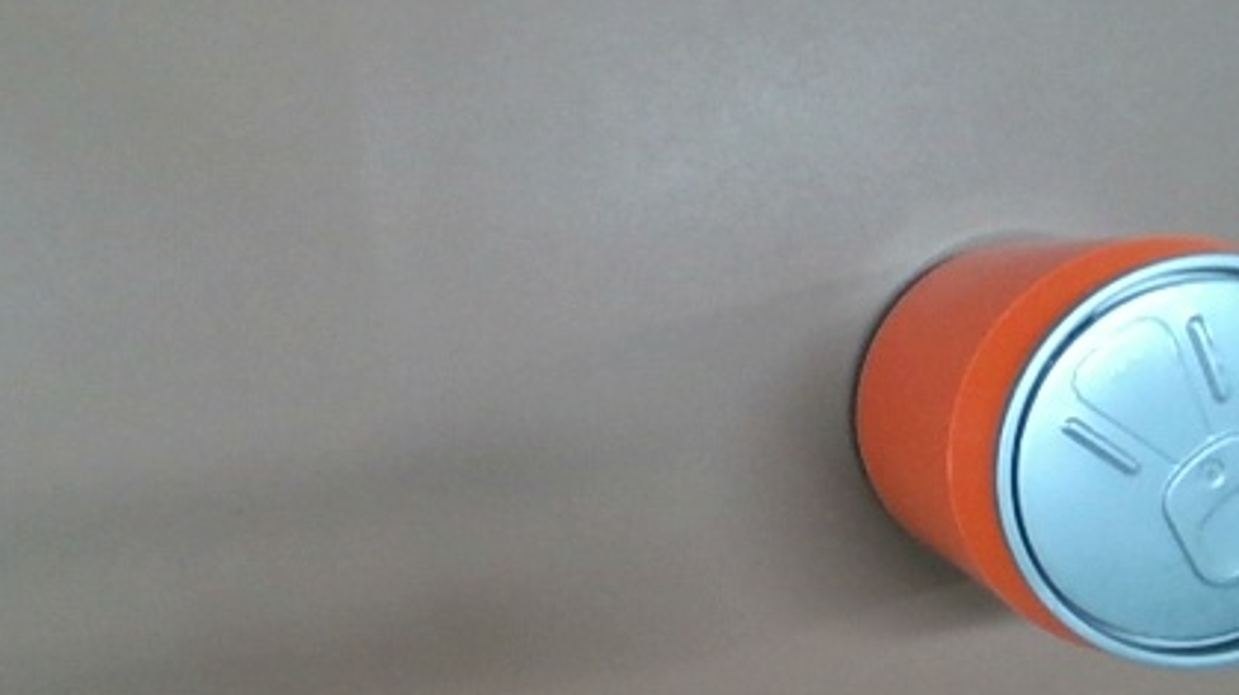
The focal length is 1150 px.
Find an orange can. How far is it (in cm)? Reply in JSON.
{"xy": [1148, 433], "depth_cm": 44.2}
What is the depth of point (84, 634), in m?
0.664
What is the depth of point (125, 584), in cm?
65.9
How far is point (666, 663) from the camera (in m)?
0.670
